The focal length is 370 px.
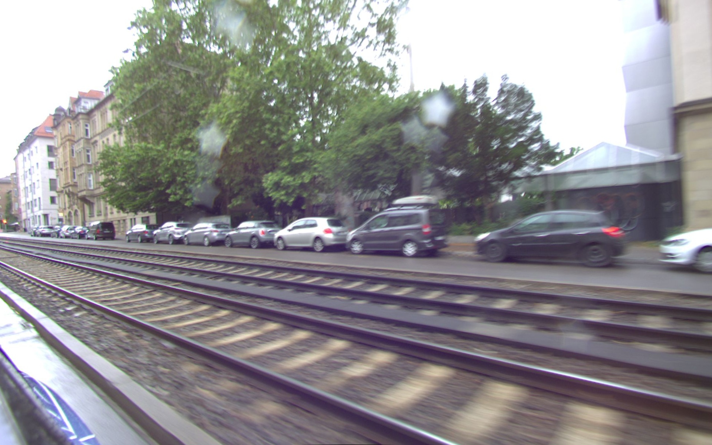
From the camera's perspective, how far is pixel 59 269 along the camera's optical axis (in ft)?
42.5

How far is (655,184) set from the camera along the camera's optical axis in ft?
46.6

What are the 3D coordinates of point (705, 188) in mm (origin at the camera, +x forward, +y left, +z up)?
(11328, -10881, 978)

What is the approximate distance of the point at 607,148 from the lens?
49.0 ft

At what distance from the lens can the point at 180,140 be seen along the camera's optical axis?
28870mm

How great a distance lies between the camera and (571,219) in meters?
9.80

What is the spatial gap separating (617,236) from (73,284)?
13.8m

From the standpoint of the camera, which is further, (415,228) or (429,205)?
(429,205)

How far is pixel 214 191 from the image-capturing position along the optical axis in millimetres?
30729

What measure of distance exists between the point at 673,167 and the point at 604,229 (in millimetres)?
6696

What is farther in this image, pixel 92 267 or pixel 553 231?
pixel 92 267

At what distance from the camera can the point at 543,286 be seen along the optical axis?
664 cm

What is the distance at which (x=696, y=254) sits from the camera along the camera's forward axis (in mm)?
8241

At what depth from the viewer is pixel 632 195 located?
14.4m

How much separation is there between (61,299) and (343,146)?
13.2 metres

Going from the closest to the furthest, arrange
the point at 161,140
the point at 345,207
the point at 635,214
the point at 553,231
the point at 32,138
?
the point at 553,231 < the point at 635,214 < the point at 345,207 < the point at 161,140 < the point at 32,138

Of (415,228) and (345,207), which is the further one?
(345,207)

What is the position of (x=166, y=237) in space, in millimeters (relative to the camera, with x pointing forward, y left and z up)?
(25929, 12893, -1085)

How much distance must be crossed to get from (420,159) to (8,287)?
1373cm

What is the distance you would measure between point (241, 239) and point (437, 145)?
1117 cm

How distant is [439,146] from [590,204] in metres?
6.67

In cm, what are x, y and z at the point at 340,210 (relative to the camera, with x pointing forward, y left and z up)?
(2326, 64, 69)

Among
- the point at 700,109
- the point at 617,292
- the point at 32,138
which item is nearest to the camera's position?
the point at 617,292
